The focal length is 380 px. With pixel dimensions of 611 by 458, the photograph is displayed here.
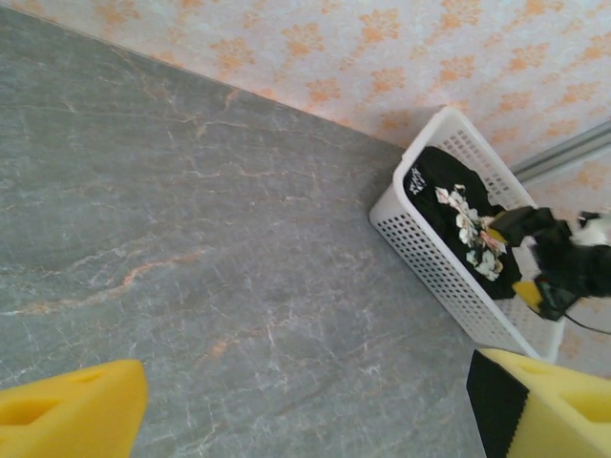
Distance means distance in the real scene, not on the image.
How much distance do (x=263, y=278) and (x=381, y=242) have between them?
20.8 cm

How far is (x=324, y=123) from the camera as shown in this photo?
585 millimetres

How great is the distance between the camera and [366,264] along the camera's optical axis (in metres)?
0.532

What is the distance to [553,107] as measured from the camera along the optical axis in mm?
612

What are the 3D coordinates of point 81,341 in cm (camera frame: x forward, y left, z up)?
(32.7, 19.3, -9.8)

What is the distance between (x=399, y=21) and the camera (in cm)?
45.1

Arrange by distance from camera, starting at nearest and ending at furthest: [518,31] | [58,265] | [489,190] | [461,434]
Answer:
[58,265]
[518,31]
[461,434]
[489,190]

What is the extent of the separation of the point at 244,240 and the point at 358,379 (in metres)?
0.220

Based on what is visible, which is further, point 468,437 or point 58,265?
point 468,437

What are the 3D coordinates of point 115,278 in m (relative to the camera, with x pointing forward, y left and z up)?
(0.358, 0.178, -0.046)

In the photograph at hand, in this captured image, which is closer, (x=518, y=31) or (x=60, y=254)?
(x=60, y=254)

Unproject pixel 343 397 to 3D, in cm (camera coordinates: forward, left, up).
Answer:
(44.3, -5.0, -19.9)

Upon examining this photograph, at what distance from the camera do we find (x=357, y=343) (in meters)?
0.479

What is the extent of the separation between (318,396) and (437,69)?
1.516 feet

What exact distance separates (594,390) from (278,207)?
0.427 m

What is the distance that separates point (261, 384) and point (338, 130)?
393mm

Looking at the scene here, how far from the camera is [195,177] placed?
17.24 inches

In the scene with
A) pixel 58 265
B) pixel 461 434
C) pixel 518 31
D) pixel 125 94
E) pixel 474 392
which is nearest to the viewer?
pixel 474 392

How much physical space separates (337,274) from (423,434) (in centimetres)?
23.7

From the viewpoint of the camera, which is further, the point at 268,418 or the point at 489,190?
the point at 489,190

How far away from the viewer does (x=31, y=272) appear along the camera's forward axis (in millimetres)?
325

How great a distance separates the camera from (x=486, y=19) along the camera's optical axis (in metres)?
0.453

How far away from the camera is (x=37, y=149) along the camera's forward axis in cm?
36.0
